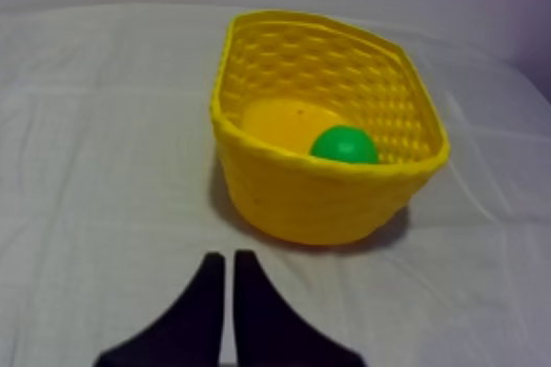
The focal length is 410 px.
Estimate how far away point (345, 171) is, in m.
0.243
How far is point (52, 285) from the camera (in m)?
0.264
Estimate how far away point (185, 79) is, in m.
0.464
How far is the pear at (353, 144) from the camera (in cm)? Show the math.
Physical size ≈ 4.9 cm
Edges: (317, 139), (375, 148)
Size in pixels = √((375 − 317)² + (148 − 139)²) = 59 px
Depth = focal length × physical size / size in pixels = 410 × 4.9 / 59 = 34.1 cm
